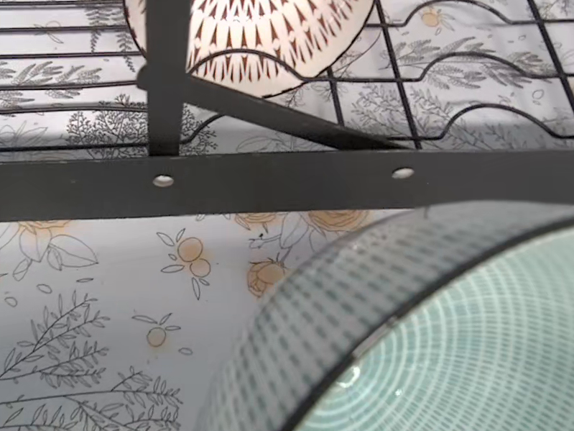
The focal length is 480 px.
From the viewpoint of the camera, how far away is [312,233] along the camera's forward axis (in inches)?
9.85

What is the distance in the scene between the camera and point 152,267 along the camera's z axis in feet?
0.741

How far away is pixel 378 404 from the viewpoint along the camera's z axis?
5.31 inches

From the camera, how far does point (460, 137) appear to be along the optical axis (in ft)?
0.942

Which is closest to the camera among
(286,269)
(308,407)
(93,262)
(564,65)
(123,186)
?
(308,407)

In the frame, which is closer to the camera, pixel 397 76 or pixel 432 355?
pixel 432 355

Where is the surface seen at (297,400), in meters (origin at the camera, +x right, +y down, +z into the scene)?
(0.001, 0.022, 0.065)

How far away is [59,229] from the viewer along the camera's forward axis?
0.222 meters

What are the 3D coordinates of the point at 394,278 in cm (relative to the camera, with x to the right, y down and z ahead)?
(1.4, 0.8, 7.3)

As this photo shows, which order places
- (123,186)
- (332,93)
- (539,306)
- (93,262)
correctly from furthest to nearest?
(332,93)
(93,262)
(123,186)
(539,306)

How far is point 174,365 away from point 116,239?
0.206 feet

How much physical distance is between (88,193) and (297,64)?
0.129 metres

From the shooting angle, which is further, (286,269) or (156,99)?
(286,269)

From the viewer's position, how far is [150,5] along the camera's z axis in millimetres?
114

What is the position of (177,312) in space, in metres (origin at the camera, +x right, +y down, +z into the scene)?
(-0.052, 0.042, 0.221)

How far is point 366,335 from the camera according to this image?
0.220 ft

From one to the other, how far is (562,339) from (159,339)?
151 mm

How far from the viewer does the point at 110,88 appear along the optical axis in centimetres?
25.6

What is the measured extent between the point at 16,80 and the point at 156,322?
150 mm

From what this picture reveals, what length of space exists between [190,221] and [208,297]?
0.120 feet

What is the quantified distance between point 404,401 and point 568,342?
0.128ft

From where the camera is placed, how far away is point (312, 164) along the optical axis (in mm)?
188
